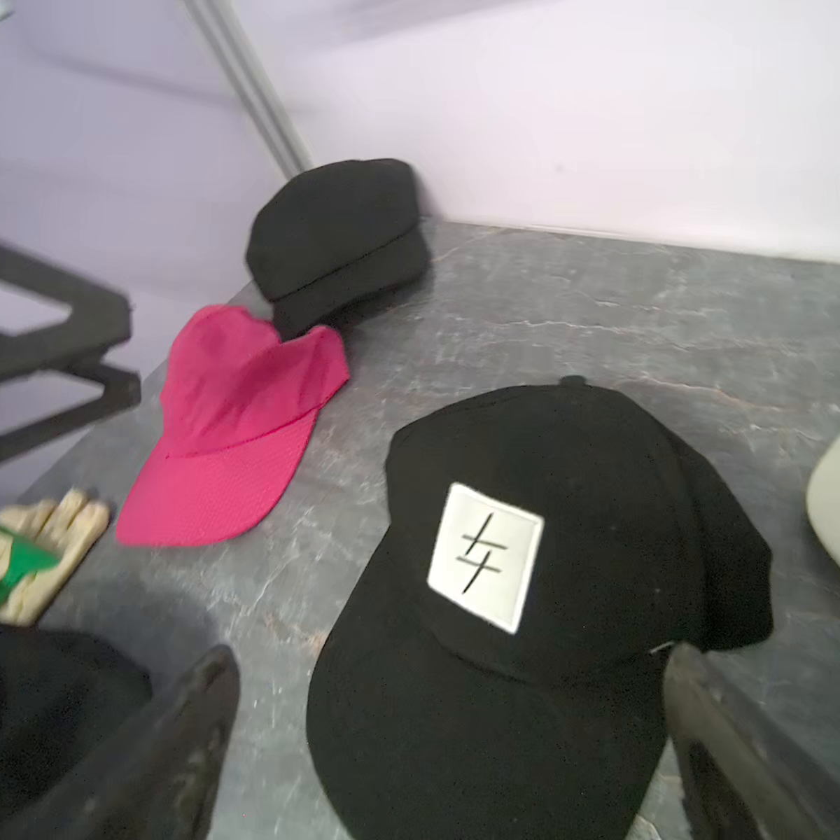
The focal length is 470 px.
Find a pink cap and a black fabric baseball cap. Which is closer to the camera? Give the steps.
Pink cap: pixel (248, 389), depth ≈ 37.5 cm
Black fabric baseball cap: pixel (570, 549), depth ≈ 18.7 cm
Comparison: 18.7 < 37.5
Closer: black fabric baseball cap
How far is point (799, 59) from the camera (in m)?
0.27
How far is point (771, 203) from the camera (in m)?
0.32
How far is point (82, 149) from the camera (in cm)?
49.2
